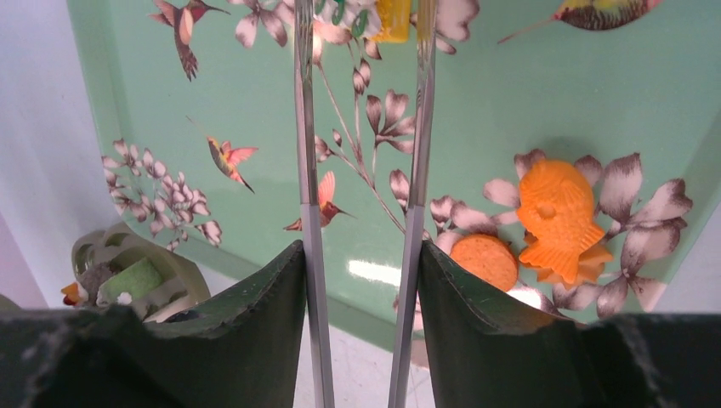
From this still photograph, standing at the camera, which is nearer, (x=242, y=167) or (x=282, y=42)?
(x=282, y=42)

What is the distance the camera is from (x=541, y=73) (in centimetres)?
18.2

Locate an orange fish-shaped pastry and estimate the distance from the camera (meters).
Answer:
(557, 212), 0.181 meters

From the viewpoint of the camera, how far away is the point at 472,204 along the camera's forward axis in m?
0.222

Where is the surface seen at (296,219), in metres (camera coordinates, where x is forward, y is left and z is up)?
(0.290, 0.053, -0.012)

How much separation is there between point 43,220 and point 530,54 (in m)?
0.636

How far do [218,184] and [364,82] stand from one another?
6.55 inches

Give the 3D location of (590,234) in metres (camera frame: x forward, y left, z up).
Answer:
(0.179, -0.112, -0.015)

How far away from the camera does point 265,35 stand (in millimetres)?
242

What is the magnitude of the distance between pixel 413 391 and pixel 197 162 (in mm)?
271

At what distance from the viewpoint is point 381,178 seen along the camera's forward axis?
0.796ft

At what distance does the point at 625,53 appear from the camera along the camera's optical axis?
16.5 cm

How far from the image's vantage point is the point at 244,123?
0.277 meters

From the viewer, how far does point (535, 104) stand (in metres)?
0.188

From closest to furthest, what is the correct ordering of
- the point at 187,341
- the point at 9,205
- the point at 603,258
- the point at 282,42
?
the point at 187,341 < the point at 603,258 < the point at 282,42 < the point at 9,205

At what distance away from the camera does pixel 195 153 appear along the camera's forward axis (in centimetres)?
31.3

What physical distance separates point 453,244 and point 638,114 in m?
0.117

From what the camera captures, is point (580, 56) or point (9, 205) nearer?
point (580, 56)
